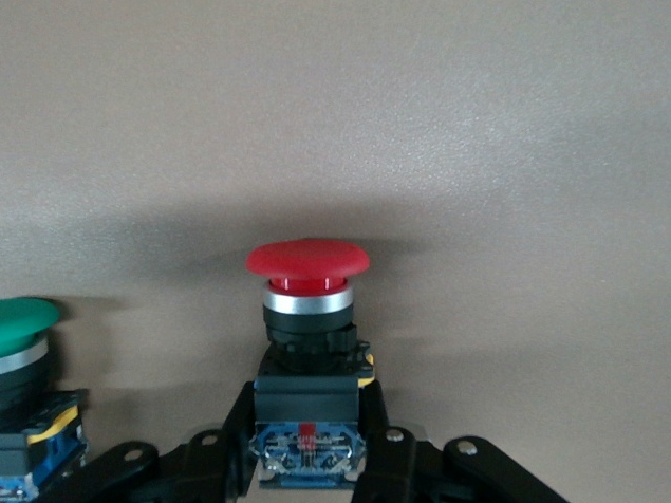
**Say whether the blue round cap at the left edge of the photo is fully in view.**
The round cap at the left edge is green, not blue, and it is partly cut off by the edge of the photo.

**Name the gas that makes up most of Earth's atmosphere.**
Nitrogen makes up most of Earth's atmosphere.

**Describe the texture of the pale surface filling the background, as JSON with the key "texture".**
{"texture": "finely grained"}

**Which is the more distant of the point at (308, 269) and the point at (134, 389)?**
the point at (134, 389)

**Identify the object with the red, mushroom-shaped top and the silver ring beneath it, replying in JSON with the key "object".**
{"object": "push button"}

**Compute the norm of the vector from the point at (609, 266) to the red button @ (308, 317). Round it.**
4 inches

